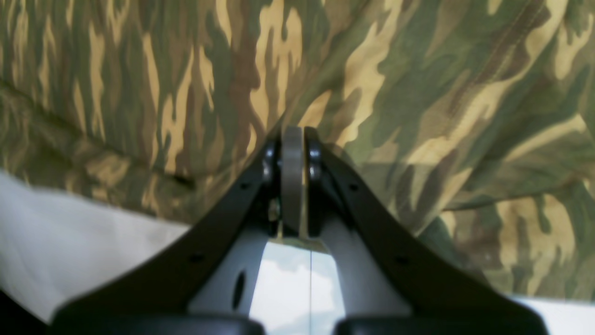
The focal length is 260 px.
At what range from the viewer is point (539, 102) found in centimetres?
13.1

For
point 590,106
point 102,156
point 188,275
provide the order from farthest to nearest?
point 102,156 → point 590,106 → point 188,275

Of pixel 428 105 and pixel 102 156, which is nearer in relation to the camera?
pixel 428 105

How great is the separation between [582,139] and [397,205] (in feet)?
0.316

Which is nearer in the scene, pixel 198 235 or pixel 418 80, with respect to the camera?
pixel 198 235

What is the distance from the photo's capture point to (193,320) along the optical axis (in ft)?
0.131

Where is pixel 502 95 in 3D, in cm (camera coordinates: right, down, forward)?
(10.9, -3.8, 13.5)

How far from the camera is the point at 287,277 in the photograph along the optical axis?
0.655ft

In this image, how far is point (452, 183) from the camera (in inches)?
5.62

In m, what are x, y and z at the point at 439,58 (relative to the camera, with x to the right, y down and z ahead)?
(0.079, -0.061, 0.142)

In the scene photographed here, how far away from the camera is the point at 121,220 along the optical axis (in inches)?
9.64

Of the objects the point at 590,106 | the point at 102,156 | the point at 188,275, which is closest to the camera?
the point at 188,275

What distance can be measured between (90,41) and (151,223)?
17.1cm

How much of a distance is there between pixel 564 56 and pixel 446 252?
0.118 m

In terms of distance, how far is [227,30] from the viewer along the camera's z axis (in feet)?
0.594

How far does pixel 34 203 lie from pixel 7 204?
60 millimetres

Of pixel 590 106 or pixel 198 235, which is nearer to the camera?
pixel 198 235

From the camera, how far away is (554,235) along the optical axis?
131mm

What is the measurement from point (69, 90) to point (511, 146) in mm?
356

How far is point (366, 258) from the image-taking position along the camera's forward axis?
0.062 metres

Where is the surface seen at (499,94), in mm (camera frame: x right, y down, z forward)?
(107, -39, 135)

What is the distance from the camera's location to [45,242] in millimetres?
294

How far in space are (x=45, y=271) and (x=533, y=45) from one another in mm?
498
